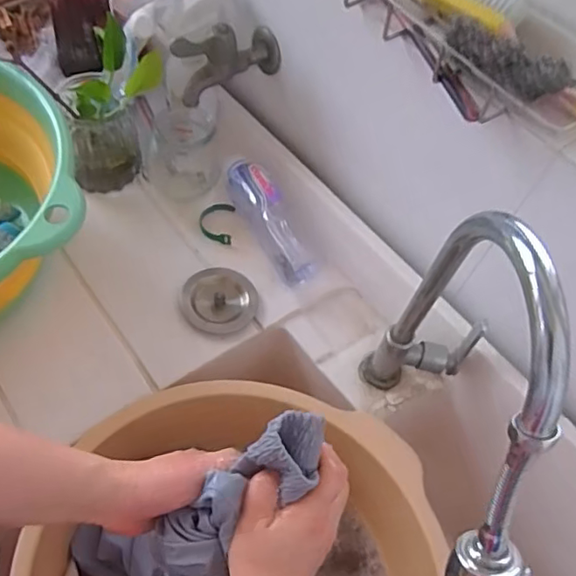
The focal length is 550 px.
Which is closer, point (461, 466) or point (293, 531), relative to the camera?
point (293, 531)

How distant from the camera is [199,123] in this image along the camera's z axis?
688 mm

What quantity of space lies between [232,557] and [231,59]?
0.510 meters

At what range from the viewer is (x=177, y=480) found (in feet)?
1.242

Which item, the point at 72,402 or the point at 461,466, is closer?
the point at 72,402

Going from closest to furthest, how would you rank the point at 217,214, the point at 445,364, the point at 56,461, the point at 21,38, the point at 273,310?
the point at 56,461 → the point at 445,364 → the point at 273,310 → the point at 217,214 → the point at 21,38

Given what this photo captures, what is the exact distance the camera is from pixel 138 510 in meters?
0.373

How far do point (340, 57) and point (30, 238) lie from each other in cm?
41.3

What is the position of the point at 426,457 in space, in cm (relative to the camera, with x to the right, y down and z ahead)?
(18.0, 22.5, 72.8)

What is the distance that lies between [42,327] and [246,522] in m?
0.343

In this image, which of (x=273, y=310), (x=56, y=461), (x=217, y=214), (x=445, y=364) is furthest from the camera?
(x=217, y=214)

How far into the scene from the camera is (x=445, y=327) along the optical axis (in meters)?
0.587

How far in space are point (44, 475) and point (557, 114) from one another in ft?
1.491

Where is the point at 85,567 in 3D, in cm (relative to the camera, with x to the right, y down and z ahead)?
(-20.1, 27.9, 49.6)

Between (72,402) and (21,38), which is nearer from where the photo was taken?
(72,402)

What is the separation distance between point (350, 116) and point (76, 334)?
42.2 cm

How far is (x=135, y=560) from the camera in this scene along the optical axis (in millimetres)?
489

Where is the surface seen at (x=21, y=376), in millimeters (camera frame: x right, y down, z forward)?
(-293, 96, 567)

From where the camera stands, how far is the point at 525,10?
498 millimetres

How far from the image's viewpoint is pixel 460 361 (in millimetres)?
561

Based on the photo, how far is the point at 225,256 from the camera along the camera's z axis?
66.9 centimetres

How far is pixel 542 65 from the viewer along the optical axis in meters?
0.419

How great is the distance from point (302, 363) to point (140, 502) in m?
0.274
